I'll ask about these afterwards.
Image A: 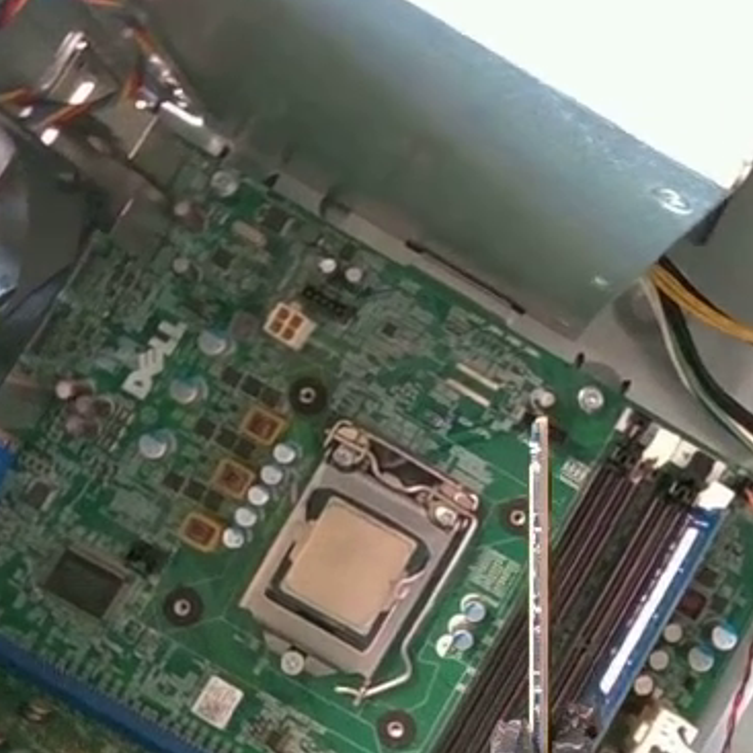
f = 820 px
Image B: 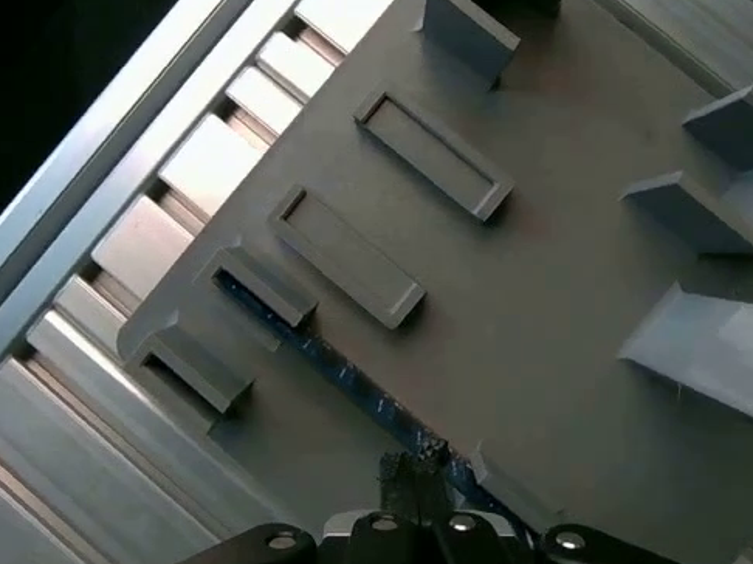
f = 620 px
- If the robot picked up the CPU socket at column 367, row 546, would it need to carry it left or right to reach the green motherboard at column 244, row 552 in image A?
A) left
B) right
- A) left
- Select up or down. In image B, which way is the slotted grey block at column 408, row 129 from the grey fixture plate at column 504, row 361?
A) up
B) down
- A) up
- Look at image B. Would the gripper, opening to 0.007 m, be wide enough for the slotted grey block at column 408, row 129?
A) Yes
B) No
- B) No
